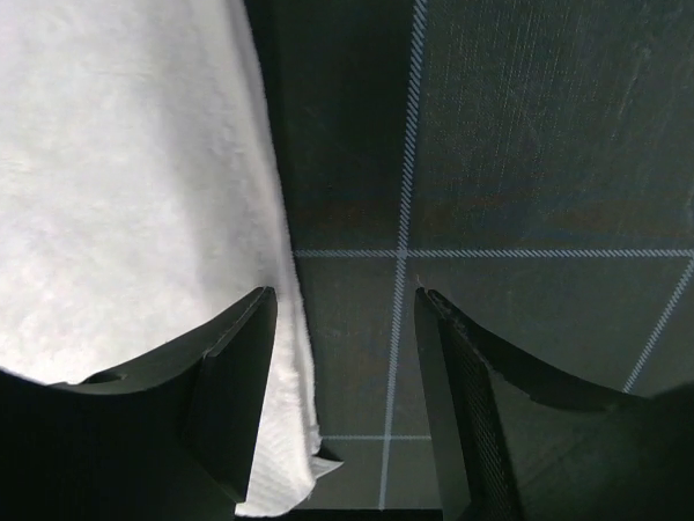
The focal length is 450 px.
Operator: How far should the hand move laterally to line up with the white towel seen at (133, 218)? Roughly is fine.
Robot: Something like 7 cm left.
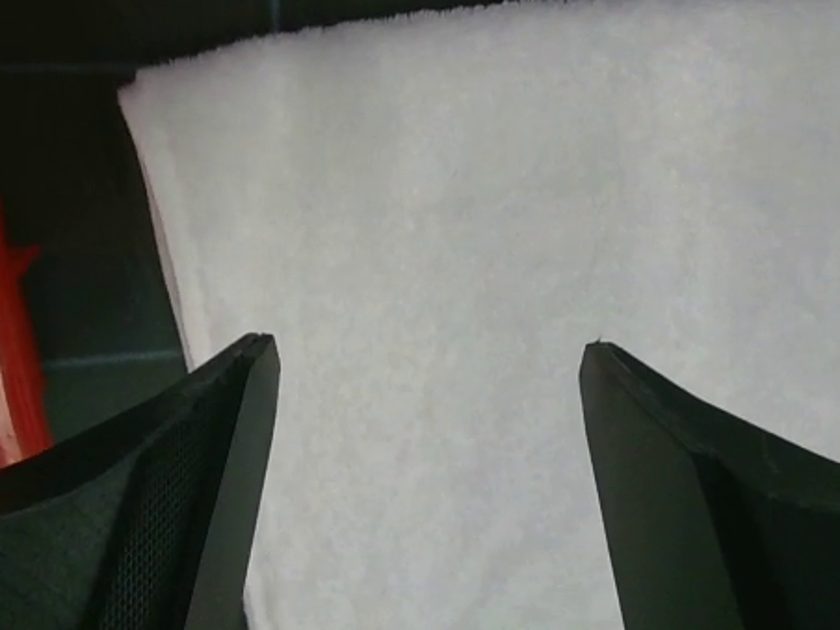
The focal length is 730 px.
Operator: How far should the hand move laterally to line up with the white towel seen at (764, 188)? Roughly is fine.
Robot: Something like 14 cm right.
